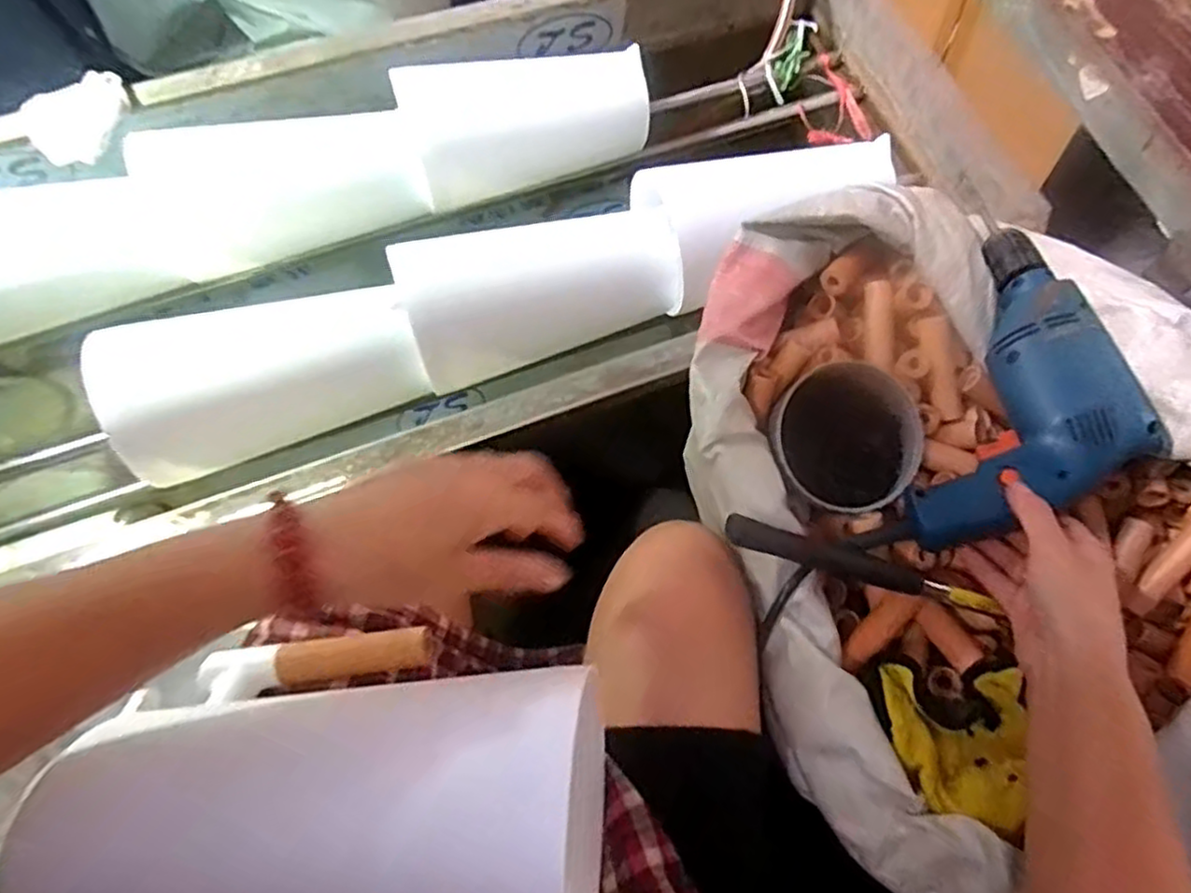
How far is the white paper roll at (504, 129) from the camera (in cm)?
72.9
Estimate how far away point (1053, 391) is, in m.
0.482
